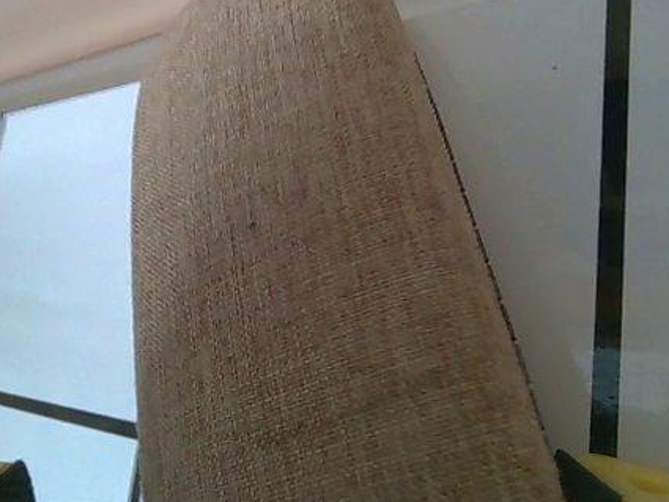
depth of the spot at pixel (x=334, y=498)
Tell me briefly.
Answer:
Depth: 8.0 cm.
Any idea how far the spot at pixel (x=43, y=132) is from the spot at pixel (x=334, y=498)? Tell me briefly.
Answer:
It's about 17.1 cm.
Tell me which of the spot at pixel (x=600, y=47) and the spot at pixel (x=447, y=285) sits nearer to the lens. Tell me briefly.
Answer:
The spot at pixel (x=447, y=285) is in front.
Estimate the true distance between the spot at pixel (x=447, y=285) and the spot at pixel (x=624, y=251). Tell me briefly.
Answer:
The distance is about 3.8 cm.
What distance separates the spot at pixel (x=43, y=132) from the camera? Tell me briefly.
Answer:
I'd say 20.0 cm.
